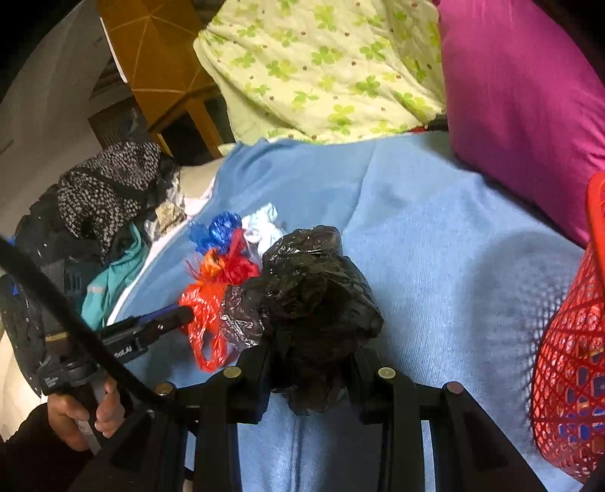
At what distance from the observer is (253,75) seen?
28.13 inches

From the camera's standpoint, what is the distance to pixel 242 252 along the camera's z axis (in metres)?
0.33

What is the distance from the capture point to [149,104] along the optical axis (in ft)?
2.54

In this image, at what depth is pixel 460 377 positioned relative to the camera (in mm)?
139

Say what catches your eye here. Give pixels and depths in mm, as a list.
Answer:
- blue bed cover (435, 235): 244 mm

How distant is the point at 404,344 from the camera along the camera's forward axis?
0.18 meters

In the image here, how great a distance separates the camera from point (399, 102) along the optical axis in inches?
23.49

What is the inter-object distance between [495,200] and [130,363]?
2.118 ft

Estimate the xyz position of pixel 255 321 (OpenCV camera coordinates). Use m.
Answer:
(-0.026, 0.027, 0.113)

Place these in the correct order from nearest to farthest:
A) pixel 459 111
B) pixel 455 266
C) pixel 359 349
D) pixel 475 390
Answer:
1. pixel 359 349
2. pixel 475 390
3. pixel 455 266
4. pixel 459 111

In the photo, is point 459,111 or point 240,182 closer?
point 459,111

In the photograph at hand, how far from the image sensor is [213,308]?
0.21 metres

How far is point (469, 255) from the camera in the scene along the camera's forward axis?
21.1 cm

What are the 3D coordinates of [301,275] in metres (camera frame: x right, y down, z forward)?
(-0.002, 0.004, 0.112)

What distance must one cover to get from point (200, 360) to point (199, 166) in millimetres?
1123

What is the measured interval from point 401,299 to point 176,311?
0.22 meters

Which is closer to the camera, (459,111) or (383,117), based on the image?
(459,111)

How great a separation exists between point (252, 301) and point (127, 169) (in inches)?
41.25
